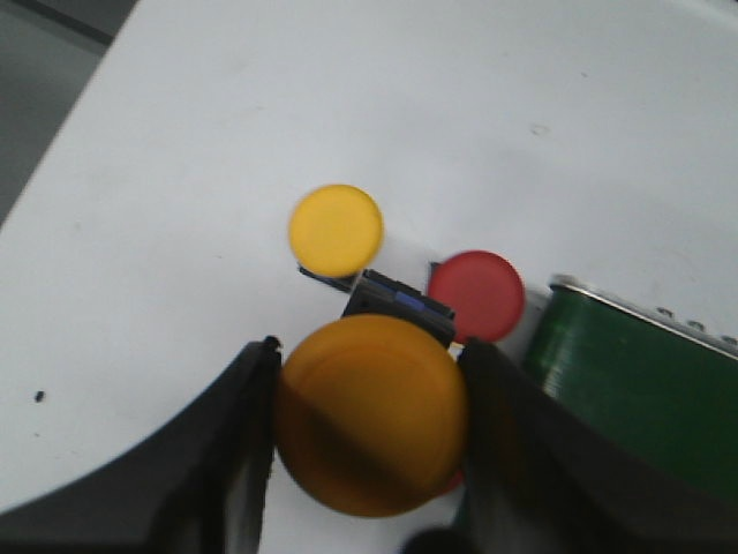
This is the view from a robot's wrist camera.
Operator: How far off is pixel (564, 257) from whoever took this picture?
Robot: around 296 mm
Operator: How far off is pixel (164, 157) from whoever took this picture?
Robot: around 303 mm
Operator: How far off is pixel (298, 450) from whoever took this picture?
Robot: around 111 mm
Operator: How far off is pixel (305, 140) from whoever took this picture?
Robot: around 304 mm
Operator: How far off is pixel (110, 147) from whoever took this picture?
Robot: around 303 mm
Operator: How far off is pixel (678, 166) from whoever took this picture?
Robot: around 304 mm
